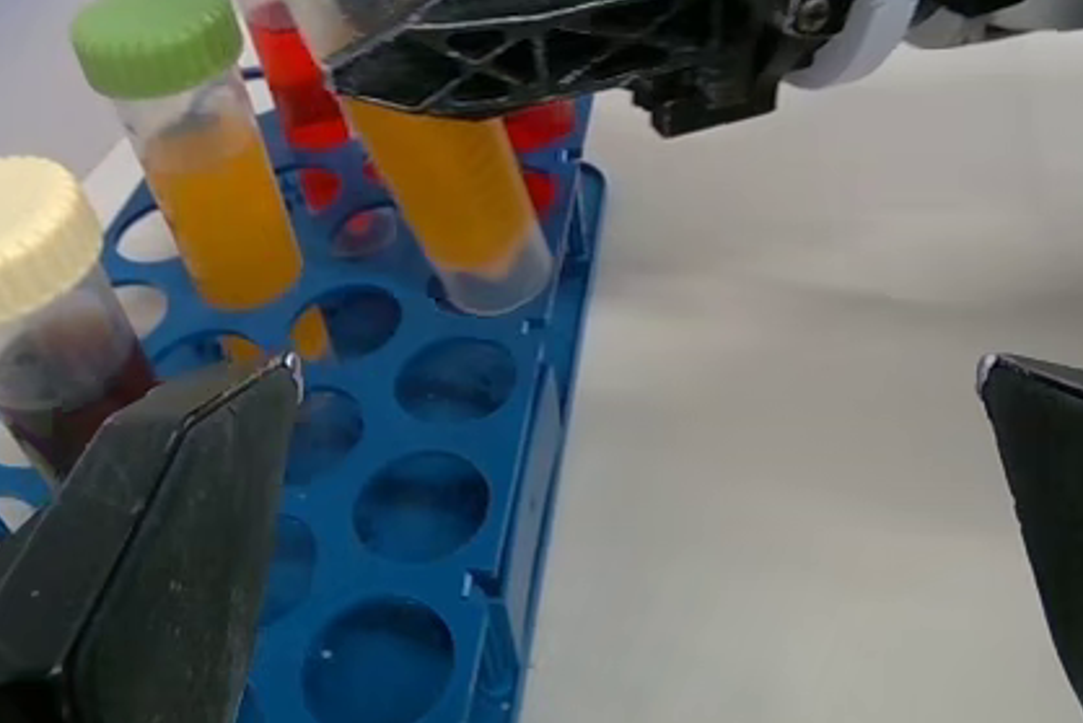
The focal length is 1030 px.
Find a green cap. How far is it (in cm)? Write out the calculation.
Pixel: (154, 40)
Edge pixels: (82, 62), (232, 12)
Span in pixels = √((232 - 82)² + (62 - 12)²) = 158 px
Actual span ≈ 3.2 cm
Distance from the camera = focal length · actual span / span in pixels = 1030 · 3.2 / 158 = 20.9 cm
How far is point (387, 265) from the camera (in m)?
0.259
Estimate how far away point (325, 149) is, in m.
0.296
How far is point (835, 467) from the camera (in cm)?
25.8
